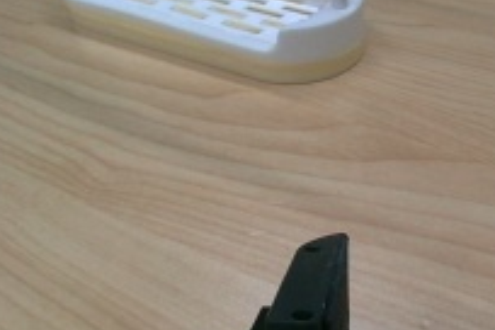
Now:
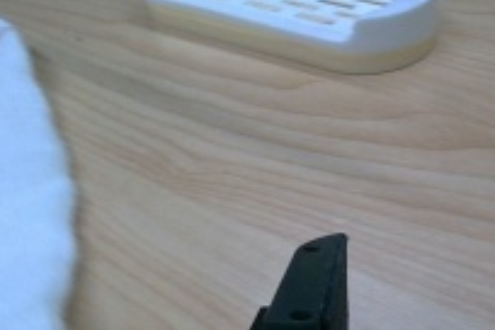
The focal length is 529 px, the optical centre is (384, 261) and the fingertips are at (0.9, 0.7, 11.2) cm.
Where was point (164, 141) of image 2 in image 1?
[79, 150]
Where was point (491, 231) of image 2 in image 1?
[408, 243]
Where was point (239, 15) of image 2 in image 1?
[163, 21]
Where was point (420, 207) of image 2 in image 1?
[340, 219]
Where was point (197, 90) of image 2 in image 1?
[118, 97]
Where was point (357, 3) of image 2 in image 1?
[286, 12]
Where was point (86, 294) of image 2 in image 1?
out of view
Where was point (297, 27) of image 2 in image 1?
[222, 35]
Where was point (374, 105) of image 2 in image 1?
[298, 115]
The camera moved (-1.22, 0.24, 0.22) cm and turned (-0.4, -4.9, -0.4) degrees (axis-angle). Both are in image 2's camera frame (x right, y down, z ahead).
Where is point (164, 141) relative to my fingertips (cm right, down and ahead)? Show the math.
In image 1: (79, 150)
Lens distortion: small
Corrected for the turn = (79, 150) rotated by (0.4, 4.9, 0.4) degrees = (137, 149)
Disparity in x = 137 - 164 = -27 px
Pixels from centre = 137 - 384 = -247 px
Depth = (focal length × move right - pixels from centre × move ahead) / disparity = (529 × (-1.22) - (-247) × 0.22) / (-27) = (-645.38 - (-54.34)) / (-27) = -591.04 / (-27) = 21.9 cm
Right of the camera = (x - centre x) × depth / focal length = (164 - 384) × 21.9 / 529 = -9.1 cm
Down from the camera = (y - centre y) × depth / focal length = (141 - 261) × 21.9 / 529 = -5.0 cm
Offset = (right, down, depth) - fingertips = (-9.1, -5.0, 21.9) - (0.9, 0.7, 11.2) = (-10.0, -5.7, 10.7) cm
Is that point where the fingertips would close? no
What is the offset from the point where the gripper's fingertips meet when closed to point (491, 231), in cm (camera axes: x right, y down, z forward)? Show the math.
In image 1: (408, 243)
Lens distortion: small
Corrected for the turn = (408, 243) rotated by (0.4, 4.9, 0.4) degrees = (454, 239)
Disparity in x = 454 - 491 = -37 px
Pixels from centre = 454 - 384 = 70 px
Depth = (focal length × move right - pixels from centre × move ahead) / disparity = (529 × (-1.22) - 70 × 0.22) / (-37) = (-645.38 - 15.4) / (-37) = -660.78 / (-37) = 17.9 cm
Right of the camera = (x - centre x) × depth / focal length = (491 - 384) × 17.9 / 529 = 3.6 cm
Down from the camera = (y - centre y) × depth / focal length = (231 - 261) × 17.9 / 529 = -1.0 cm
Offset = (right, down, depth) - fingertips = (3.6, -1.0, 17.9) - (0.9, 0.7, 11.2) = (2.7, -1.7, 6.7) cm
Is that point where the fingertips would close? no
